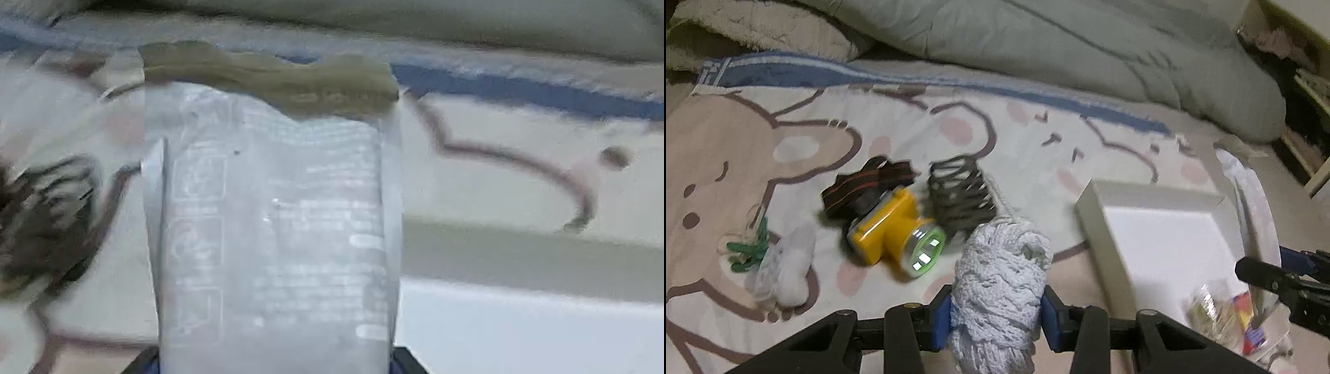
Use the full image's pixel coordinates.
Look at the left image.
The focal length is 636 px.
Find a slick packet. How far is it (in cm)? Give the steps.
Pixel: (276, 287)
Endpoints: (156, 288), (397, 285)
Size in the image = sqrt((397 - 156)^2 + (288 - 285)^2) = 241 px
Actual size: about 4.7 cm
Depth = focal length * actual size / size in the image = 636 * 4.7 / 241 = 12.4 cm
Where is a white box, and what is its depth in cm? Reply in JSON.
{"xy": [592, 339], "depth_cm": 34.8}
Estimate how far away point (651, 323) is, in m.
0.352
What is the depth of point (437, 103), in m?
0.508
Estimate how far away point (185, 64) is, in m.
0.133
